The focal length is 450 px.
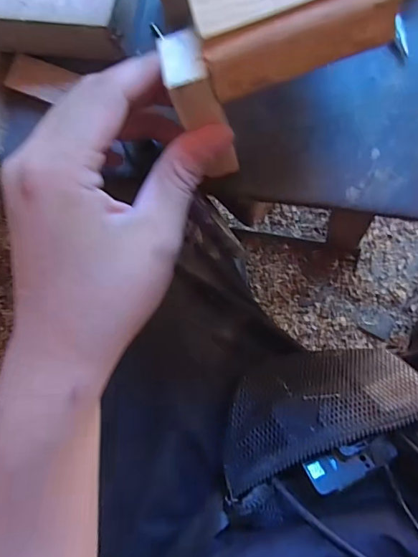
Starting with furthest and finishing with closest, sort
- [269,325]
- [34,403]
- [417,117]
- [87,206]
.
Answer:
[269,325] → [417,117] → [34,403] → [87,206]

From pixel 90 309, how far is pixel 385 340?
2.667ft

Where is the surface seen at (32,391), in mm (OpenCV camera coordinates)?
(-76, 48, 199)

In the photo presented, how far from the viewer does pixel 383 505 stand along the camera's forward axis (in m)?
0.321

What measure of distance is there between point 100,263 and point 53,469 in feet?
0.329

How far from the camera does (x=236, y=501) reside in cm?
33.5

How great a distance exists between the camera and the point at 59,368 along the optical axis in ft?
0.637

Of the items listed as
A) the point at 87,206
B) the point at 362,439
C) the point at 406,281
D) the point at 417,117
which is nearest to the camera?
the point at 87,206

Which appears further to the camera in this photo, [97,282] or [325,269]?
[325,269]

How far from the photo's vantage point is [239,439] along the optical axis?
0.359m

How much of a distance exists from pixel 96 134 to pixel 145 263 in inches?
2.15

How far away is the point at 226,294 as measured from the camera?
420 mm

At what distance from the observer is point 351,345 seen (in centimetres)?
90.5

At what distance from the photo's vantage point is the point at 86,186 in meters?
0.175

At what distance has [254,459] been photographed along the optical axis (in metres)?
0.348

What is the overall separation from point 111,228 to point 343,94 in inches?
5.64

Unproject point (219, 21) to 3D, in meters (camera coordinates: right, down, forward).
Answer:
(0.004, -0.092, 0.161)

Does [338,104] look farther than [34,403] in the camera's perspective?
Yes

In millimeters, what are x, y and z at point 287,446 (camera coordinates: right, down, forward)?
(60, 128, 346)

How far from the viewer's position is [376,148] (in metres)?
0.228

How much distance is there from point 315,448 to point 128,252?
9.06 inches

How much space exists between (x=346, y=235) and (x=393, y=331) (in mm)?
213

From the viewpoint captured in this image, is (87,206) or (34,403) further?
(34,403)
